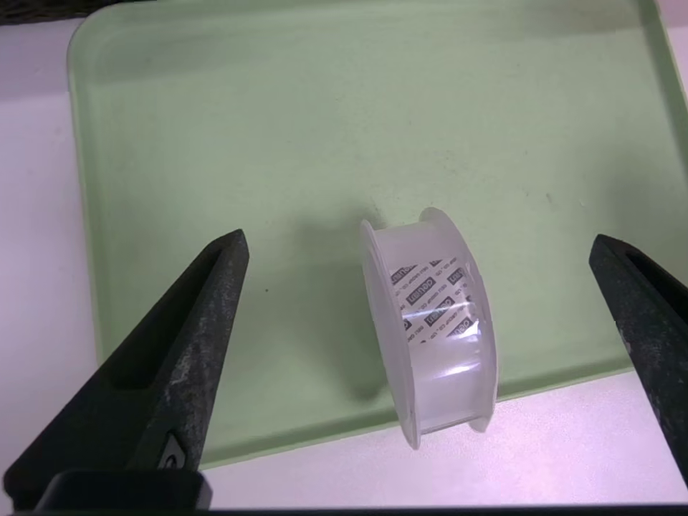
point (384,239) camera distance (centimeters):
19
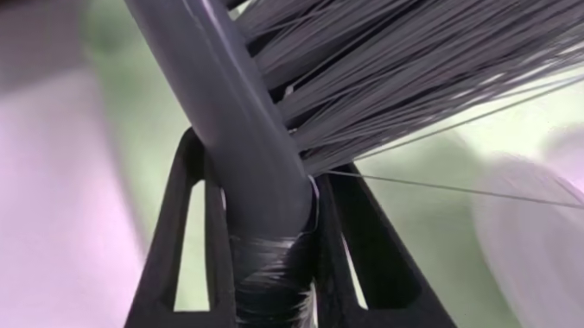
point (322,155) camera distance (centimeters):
11
